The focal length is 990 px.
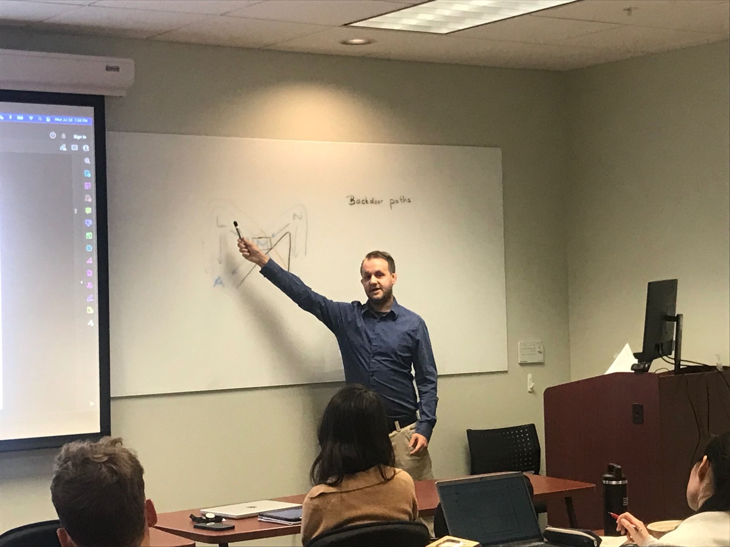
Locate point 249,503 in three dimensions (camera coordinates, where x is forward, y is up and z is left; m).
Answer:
(3.90, -0.90, 0.45)

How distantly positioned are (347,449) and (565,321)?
3235mm

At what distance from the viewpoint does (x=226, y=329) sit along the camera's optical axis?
5.00 metres

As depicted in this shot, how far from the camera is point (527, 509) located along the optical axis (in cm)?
296

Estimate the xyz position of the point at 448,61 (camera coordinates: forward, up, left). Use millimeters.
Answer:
(5637, 1210, -472)

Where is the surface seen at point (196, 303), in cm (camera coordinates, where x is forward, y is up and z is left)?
(492, -15, 84)

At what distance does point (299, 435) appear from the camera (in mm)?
5219

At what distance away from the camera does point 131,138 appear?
4770 mm

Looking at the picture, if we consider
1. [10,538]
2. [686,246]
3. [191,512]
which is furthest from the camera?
[686,246]

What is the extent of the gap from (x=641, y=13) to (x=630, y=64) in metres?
1.15

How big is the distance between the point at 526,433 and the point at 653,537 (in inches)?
117

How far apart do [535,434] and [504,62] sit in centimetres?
218

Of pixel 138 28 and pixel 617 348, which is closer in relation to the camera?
pixel 138 28

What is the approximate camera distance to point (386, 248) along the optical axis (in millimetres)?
5469

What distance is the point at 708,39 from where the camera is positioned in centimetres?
518

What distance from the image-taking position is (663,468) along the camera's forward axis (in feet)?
13.2

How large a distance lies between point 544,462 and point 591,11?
283 cm

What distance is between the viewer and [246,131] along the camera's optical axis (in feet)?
16.7

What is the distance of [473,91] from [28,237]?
268cm

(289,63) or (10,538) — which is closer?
(10,538)

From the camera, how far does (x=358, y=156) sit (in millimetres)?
5387

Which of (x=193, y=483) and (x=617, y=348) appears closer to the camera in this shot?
(x=193, y=483)

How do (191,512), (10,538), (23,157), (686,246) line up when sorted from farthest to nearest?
(686,246)
(23,157)
(191,512)
(10,538)
